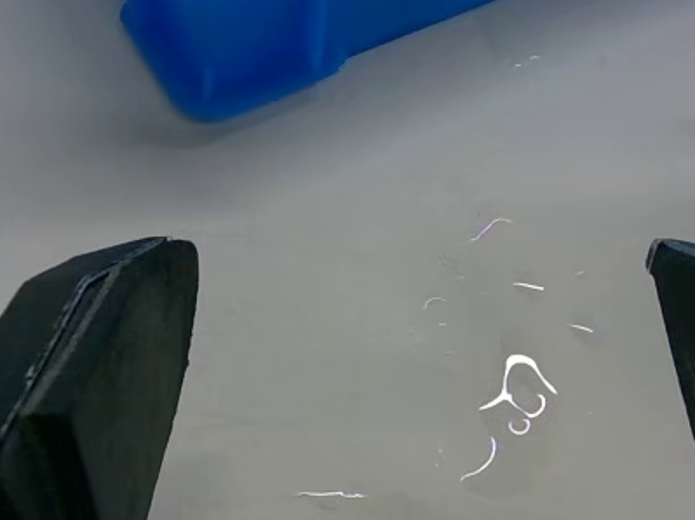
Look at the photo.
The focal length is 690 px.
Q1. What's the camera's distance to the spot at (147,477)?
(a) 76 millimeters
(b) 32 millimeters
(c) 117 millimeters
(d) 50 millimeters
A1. a

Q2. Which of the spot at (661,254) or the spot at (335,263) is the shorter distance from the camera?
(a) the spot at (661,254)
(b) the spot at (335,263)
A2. a

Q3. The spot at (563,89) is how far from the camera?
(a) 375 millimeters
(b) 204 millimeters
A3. b

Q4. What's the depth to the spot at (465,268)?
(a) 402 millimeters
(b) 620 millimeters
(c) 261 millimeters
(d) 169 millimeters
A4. d

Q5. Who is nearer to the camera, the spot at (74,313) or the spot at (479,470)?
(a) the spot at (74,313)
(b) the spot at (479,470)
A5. a

